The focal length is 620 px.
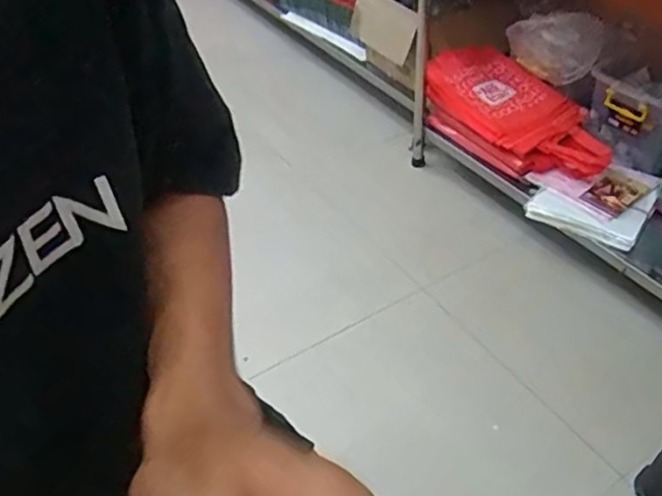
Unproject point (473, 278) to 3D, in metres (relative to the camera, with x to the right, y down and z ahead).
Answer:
(0.412, 0.087, 1.745)

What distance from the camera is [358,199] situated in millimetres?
1895

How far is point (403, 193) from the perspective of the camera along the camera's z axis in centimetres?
183.0

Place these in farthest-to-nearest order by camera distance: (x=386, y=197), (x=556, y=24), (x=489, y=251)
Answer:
(x=386, y=197)
(x=489, y=251)
(x=556, y=24)

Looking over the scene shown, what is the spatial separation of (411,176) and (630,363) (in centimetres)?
80.0

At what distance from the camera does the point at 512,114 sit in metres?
1.53

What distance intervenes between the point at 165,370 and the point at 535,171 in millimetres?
1324

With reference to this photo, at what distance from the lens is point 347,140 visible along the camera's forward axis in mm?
1986

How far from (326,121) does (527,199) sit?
2.871 feet

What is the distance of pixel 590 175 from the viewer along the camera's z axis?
4.564 ft

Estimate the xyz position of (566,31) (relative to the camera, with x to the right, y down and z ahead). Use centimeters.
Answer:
(55.3, -51.2, 140.5)

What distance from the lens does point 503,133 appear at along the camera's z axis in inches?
60.48

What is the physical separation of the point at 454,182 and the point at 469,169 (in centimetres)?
11.9

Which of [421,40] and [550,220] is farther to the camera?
[421,40]

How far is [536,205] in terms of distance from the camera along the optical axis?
1415mm

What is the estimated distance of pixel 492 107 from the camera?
1579mm

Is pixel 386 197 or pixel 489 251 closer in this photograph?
pixel 489 251

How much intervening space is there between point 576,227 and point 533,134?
28.1 centimetres

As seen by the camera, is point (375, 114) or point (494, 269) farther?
point (375, 114)

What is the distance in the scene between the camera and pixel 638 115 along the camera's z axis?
53.58 inches

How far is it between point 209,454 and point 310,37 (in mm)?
2165

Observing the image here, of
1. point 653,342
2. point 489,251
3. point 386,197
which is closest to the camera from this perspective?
point 653,342

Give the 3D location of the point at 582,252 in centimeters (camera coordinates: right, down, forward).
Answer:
(58.3, 0.9, 136.9)
